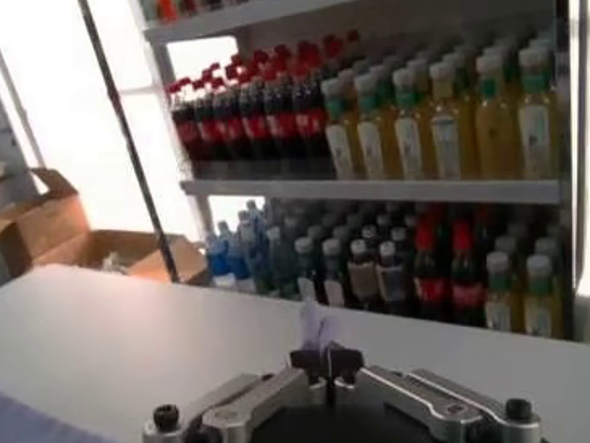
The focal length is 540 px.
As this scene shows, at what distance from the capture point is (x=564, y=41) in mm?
649

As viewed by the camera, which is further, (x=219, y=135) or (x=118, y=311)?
(x=219, y=135)

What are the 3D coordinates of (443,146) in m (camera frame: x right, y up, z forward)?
(0.255, 0.128, 0.916)

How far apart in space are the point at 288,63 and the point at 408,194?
0.401 metres

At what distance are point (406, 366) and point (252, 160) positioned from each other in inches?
34.08

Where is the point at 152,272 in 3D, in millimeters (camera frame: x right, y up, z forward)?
(-592, -213, 2250)

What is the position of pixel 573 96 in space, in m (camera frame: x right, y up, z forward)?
(0.345, 0.155, 0.657)

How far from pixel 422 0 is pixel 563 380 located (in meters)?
1.021

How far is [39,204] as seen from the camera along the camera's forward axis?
2.881m

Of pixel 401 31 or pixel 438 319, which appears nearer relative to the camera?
pixel 438 319

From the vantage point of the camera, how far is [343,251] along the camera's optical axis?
116.9 cm

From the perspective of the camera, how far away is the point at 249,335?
1.597ft

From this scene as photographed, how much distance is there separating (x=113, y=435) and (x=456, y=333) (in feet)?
0.904

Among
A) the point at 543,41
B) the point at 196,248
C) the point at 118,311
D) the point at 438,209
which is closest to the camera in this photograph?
the point at 118,311

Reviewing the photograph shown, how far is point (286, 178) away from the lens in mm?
1143

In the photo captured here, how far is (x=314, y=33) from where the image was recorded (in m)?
1.360

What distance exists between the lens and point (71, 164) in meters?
2.890

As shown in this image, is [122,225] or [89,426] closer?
[89,426]

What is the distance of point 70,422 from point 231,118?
847 mm

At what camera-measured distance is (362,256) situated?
1103 millimetres

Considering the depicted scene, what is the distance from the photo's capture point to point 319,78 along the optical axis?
1055mm

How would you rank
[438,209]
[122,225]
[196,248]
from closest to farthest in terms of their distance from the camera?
1. [438,209]
2. [196,248]
3. [122,225]

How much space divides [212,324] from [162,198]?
211.5cm
